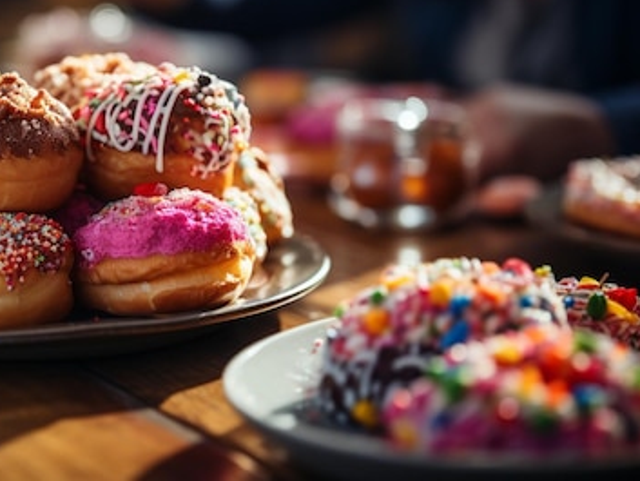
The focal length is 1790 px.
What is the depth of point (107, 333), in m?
0.72
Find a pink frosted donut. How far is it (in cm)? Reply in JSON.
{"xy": [162, 253], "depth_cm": 73.7}
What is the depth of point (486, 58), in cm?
157.8
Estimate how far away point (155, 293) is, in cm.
74.3
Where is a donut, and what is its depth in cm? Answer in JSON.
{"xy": [423, 325], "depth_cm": 64.4}
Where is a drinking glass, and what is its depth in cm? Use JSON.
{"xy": [403, 164], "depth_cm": 105.7}
